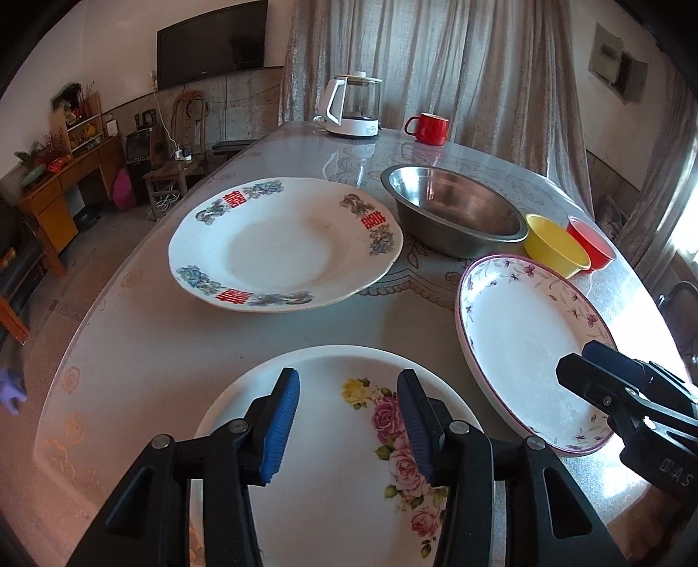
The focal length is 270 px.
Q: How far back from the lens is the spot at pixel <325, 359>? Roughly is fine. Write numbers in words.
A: one hundred forty-four millimetres
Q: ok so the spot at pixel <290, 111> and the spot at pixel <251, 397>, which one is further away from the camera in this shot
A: the spot at pixel <290, 111>
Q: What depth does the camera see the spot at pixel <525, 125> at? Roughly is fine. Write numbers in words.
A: one thousand one hundred thirty-five millimetres
